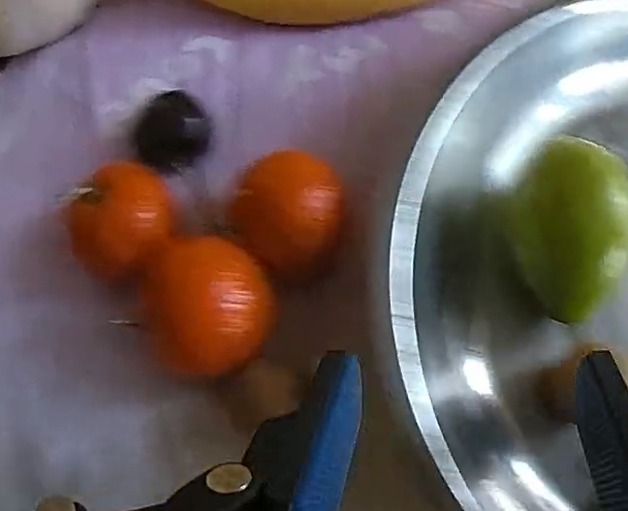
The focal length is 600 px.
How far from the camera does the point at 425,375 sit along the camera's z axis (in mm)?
146

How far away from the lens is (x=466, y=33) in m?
0.216

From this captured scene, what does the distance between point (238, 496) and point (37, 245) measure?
14.9cm

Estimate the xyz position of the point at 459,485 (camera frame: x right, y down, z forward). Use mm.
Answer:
(33, 56, 132)

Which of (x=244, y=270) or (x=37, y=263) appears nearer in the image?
(x=244, y=270)

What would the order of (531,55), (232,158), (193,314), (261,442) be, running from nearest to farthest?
(261,442) → (193,314) → (531,55) → (232,158)

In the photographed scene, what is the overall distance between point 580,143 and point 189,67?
0.467 feet

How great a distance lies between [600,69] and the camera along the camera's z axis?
0.628 feet

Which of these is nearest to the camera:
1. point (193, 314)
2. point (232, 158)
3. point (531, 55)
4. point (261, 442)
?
point (261, 442)

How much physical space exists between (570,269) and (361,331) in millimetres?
64

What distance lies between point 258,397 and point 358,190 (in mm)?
76

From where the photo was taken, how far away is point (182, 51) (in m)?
0.216

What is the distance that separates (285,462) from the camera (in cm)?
8.6

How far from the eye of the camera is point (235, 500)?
3.06 inches

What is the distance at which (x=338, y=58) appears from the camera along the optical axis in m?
0.214

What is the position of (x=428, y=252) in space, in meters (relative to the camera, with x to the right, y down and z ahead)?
(0.032, -0.001, 0.165)

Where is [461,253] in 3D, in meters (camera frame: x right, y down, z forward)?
(0.045, 0.000, 0.176)

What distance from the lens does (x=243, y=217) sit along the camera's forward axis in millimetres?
167

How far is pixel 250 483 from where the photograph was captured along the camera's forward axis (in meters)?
0.082

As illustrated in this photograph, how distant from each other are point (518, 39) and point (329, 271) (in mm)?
96

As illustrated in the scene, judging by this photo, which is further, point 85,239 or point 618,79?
point 618,79

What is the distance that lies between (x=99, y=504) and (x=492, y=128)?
173 mm

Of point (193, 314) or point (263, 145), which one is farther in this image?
point (263, 145)
